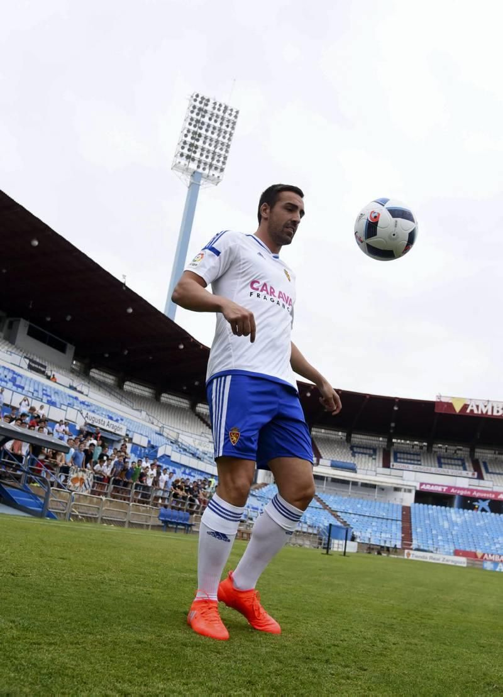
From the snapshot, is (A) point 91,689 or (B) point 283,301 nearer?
(A) point 91,689

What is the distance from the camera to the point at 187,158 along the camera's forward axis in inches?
2052

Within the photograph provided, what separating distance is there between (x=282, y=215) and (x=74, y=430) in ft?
69.6

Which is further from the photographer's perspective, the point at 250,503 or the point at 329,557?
the point at 250,503

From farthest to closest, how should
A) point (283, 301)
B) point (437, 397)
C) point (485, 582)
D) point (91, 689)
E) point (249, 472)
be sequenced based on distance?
point (437, 397), point (485, 582), point (283, 301), point (249, 472), point (91, 689)

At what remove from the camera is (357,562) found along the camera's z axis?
12.9 meters

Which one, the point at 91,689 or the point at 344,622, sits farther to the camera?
the point at 344,622

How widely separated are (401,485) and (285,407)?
3848 cm

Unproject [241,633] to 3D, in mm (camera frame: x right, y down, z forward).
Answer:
(-44, 1214, 2459)

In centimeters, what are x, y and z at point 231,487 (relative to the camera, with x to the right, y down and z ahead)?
(-9, 63, 262)

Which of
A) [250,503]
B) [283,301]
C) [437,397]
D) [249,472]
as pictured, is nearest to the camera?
[249,472]

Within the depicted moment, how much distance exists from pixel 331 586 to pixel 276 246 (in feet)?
11.7

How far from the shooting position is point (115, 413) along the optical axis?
27.5 meters

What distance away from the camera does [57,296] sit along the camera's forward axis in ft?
90.2

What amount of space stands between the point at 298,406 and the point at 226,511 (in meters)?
0.65

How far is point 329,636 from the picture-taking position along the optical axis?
257 centimetres

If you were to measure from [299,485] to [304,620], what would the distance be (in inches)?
29.4

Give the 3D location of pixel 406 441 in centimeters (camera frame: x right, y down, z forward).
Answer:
(1188, 713, 4422)

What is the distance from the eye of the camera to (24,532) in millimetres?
5734

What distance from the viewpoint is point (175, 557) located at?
6066 mm

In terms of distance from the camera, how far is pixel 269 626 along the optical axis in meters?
2.57

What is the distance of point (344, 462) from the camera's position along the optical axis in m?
41.3

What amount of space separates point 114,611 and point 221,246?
1.77 metres
